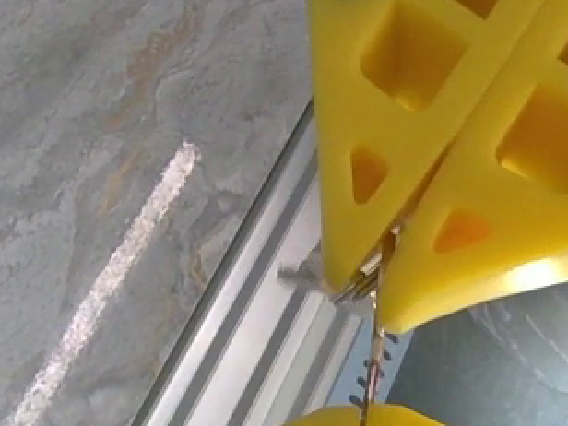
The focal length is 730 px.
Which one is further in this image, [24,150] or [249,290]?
[249,290]

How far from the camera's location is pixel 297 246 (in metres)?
0.385

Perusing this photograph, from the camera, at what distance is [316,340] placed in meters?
0.390

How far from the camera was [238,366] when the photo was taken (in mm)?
361

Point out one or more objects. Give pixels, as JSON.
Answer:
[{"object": "key", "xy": [377, 358]}]

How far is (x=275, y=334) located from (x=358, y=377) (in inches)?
2.44

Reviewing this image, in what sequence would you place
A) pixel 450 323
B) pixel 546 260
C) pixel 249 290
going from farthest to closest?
pixel 450 323, pixel 249 290, pixel 546 260

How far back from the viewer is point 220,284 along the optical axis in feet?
1.171

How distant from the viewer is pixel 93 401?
318mm

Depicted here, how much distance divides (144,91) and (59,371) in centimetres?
12.8

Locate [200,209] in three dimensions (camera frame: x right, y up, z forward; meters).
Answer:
(-0.040, 0.002, 0.352)

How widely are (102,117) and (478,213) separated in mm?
257

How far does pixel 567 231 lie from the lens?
88 millimetres

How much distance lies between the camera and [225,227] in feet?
1.181

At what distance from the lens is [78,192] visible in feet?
1.040

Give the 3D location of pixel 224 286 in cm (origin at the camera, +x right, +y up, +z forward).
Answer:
(-2.8, -3.6, 35.8)

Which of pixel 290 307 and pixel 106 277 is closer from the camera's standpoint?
pixel 106 277

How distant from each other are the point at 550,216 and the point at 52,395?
26.4 centimetres
